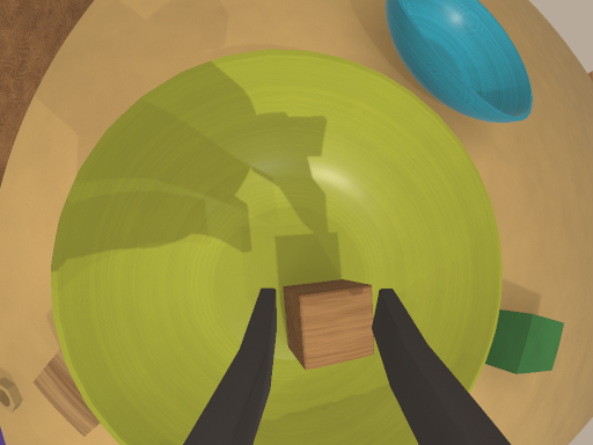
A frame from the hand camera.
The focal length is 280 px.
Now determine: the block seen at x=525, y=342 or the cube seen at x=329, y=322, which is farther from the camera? The block.
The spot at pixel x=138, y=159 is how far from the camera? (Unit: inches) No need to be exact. Around 4in.
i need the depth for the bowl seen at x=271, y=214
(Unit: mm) Around 140mm.
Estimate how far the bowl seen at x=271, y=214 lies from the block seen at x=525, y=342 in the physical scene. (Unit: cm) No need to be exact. Around 21cm.
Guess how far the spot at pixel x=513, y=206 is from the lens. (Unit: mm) Around 200mm.
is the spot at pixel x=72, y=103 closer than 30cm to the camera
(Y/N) Y.
